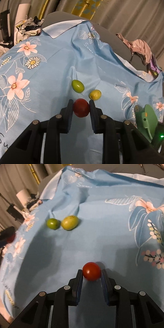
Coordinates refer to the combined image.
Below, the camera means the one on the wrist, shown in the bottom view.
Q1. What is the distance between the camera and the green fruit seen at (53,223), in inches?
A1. 9.0 in.

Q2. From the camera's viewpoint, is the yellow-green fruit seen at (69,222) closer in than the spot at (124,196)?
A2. Yes.

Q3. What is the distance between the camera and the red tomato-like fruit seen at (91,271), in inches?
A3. The camera is 4.3 in from the red tomato-like fruit seen at (91,271).

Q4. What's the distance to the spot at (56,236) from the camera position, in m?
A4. Estimated at 0.222 m.

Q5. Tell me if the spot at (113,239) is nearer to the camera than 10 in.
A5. Yes.

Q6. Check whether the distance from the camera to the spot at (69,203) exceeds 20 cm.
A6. Yes.

